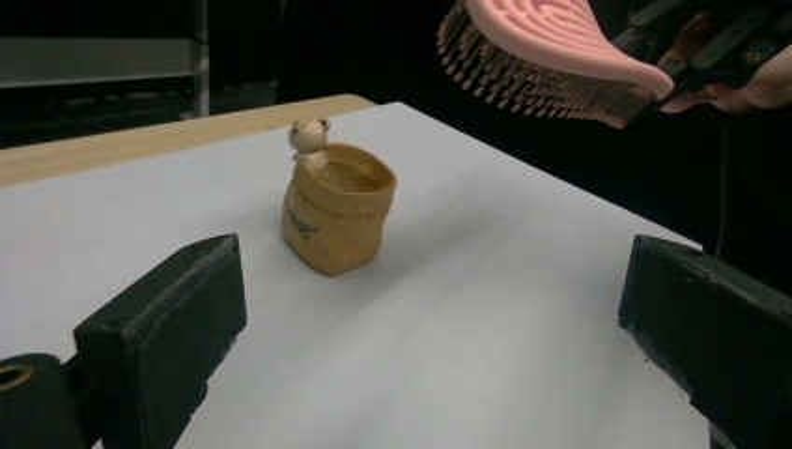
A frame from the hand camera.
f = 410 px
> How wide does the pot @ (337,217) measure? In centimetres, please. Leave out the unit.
7.9
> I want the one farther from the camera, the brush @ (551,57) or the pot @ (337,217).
pot
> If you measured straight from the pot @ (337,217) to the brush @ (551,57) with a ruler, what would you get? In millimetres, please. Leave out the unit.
181
